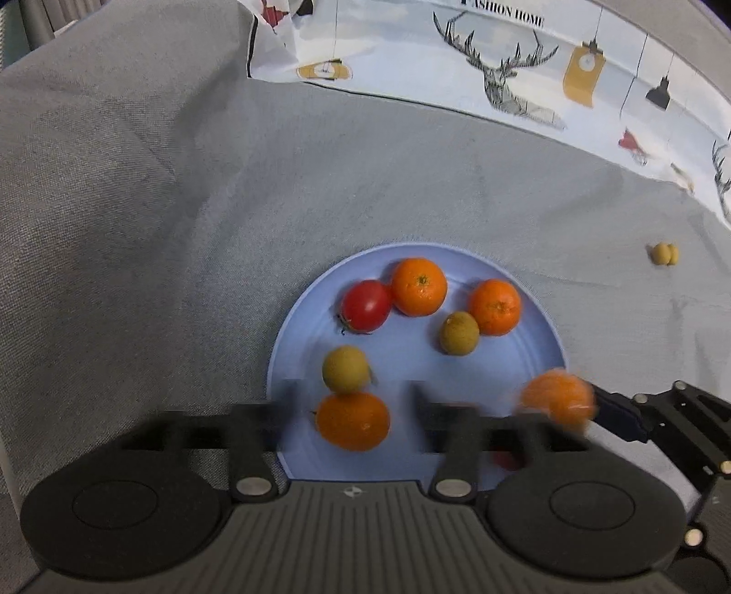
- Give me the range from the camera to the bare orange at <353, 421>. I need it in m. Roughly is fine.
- 0.17m.
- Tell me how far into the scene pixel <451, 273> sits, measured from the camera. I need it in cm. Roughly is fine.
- 23cm.
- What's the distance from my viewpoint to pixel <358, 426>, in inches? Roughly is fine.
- 7in.
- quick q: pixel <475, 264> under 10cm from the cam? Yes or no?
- No.
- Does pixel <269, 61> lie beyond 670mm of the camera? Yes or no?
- No.
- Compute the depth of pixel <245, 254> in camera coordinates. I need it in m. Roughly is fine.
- 0.23m.
